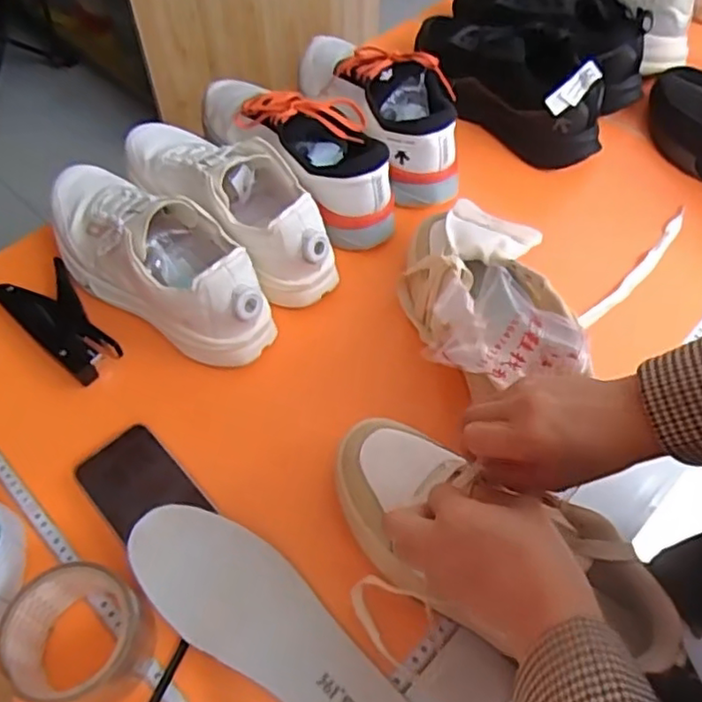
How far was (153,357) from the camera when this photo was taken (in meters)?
0.617

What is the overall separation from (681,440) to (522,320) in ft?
0.438

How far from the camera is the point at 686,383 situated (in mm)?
382

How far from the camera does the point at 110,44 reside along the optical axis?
1.904 metres

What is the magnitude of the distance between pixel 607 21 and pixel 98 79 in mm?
1732

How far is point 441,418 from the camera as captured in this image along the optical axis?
0.597 metres

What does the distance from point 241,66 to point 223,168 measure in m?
1.399

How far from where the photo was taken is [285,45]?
192.2 centimetres

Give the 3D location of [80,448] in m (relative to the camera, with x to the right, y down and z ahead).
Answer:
(-0.235, 0.085, 0.565)

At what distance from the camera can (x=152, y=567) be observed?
0.479 m

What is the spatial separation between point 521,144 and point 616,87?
145 mm

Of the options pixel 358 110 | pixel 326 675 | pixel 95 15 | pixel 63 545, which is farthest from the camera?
pixel 95 15

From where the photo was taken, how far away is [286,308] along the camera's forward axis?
0.652 m

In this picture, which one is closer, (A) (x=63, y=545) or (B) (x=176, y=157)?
(A) (x=63, y=545)

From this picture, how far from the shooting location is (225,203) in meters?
0.607

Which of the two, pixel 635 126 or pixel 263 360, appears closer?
pixel 263 360

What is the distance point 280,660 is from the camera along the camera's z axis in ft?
1.540

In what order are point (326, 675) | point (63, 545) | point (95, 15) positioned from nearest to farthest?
1. point (326, 675)
2. point (63, 545)
3. point (95, 15)

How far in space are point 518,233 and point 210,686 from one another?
463 millimetres

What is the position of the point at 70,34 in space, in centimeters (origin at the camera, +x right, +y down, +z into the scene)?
(-86.2, -97.1, 199.5)

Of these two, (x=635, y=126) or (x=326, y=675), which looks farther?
(x=635, y=126)

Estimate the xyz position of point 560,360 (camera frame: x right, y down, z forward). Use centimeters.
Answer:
(15.6, 0.7, 48.4)

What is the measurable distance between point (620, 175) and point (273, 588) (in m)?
0.592
